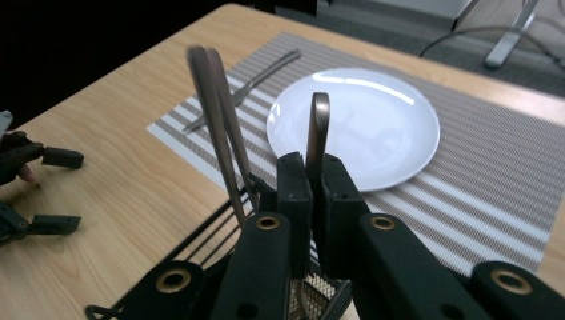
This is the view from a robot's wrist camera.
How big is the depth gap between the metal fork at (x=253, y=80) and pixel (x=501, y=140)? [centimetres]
11.3cm
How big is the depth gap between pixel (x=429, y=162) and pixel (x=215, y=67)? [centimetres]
16.4cm
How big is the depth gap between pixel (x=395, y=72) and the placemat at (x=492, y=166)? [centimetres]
11.6cm
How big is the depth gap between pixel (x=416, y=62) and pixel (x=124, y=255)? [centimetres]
13.9cm
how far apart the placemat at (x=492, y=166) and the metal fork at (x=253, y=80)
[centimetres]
32.5cm
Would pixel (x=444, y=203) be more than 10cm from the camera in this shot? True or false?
true
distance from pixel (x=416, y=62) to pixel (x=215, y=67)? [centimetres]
37.7cm
